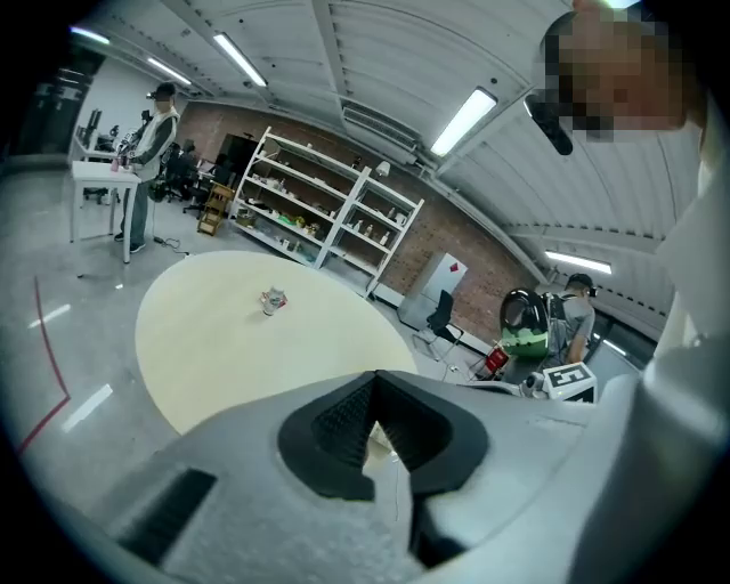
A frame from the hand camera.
Is it the case that point column 454, row 244 is closer to the camera than point column 313, row 324?
Answer:
No.
How far does the camera sit from point column 478, row 270?
Answer:
3.4 m.
depth check: point column 275, row 327 vs point column 507, row 176, which is farther
Answer:
Point column 507, row 176.
Using depth, how far is point column 454, row 244 from point column 313, row 324?
Answer:
3.4 m.
Would you say point column 269, row 285 is behind point column 370, row 267, depth-wise, from the camera's view?
Answer:
No.
